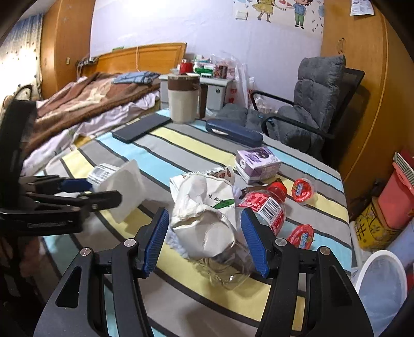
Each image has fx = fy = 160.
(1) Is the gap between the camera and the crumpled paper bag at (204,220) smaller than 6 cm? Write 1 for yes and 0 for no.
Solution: 0
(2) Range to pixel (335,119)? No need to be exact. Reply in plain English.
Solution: Its depth is about 38 cm.
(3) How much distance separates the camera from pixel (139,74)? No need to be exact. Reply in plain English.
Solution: Estimated at 85 cm.
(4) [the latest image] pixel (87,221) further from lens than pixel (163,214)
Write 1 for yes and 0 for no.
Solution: 1
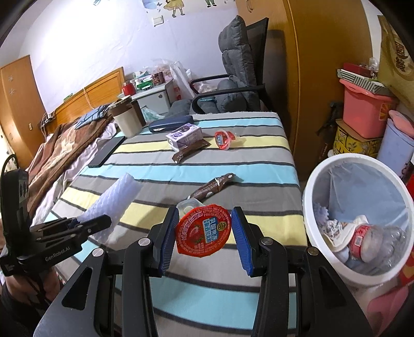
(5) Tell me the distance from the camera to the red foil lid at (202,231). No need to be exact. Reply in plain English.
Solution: Its depth is about 11 cm.
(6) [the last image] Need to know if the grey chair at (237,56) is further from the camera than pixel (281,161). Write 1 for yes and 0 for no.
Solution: 1
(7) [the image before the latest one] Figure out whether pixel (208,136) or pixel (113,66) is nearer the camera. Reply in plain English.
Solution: Pixel (208,136), I think.
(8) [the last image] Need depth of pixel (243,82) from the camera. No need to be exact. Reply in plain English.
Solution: The camera is 53 cm from pixel (243,82).
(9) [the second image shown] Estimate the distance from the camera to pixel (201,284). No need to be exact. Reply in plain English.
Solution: Somewhere near 14 cm.
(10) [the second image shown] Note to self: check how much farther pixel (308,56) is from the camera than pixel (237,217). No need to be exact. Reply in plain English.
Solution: It's 28 cm farther away.
